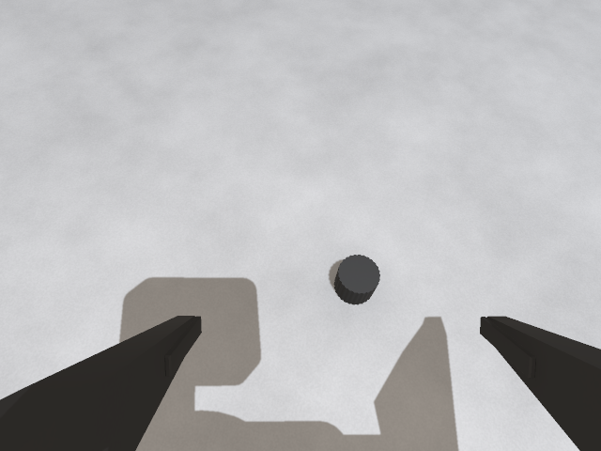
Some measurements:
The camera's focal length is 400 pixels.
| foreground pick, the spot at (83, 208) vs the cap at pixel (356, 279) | The cap at pixel (356, 279) |
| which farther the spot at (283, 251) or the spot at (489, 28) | The spot at (489, 28) |
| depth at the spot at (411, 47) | 0.259 metres |
